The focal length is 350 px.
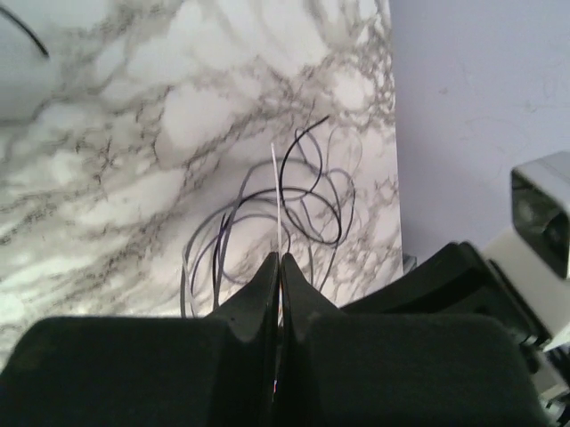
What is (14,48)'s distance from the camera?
0.17 metres

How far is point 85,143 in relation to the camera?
193 millimetres

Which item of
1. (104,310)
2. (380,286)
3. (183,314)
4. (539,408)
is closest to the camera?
(539,408)

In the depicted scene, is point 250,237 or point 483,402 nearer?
point 483,402

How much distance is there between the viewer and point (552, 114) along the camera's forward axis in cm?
50.6

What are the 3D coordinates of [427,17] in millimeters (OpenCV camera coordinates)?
(224, -312, 545)

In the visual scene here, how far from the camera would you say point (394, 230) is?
23.30 inches

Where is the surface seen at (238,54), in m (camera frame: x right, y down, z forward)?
(-0.037, -0.129, 0.279)

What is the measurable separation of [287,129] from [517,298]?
0.24 meters

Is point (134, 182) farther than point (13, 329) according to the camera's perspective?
Yes

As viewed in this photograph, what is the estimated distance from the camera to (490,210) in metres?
0.60

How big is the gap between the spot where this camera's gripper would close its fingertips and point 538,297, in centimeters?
12.2

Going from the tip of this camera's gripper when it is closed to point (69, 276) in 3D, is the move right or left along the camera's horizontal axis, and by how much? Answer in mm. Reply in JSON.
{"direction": "left", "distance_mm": 113}

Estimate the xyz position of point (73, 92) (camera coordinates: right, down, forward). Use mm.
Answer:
(-114, -66, 186)

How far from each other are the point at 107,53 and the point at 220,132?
93 mm

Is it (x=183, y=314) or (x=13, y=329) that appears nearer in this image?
(x=13, y=329)

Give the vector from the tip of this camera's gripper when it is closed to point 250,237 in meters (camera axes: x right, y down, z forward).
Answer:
(-0.024, 0.002, 0.157)

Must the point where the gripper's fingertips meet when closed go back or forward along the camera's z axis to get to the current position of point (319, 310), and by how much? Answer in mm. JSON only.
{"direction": "back", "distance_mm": 66}

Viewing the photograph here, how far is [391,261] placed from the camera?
1.942ft

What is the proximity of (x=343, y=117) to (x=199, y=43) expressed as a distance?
21.8 cm

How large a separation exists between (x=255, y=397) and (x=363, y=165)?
44.4cm

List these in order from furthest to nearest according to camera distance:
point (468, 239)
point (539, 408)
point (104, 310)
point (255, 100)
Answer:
1. point (468, 239)
2. point (255, 100)
3. point (104, 310)
4. point (539, 408)

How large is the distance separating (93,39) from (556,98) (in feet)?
1.92

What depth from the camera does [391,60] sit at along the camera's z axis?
53.1 cm

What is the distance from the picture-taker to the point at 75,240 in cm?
19.2

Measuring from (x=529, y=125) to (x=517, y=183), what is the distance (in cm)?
47.1

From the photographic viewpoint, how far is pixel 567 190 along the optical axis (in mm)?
136
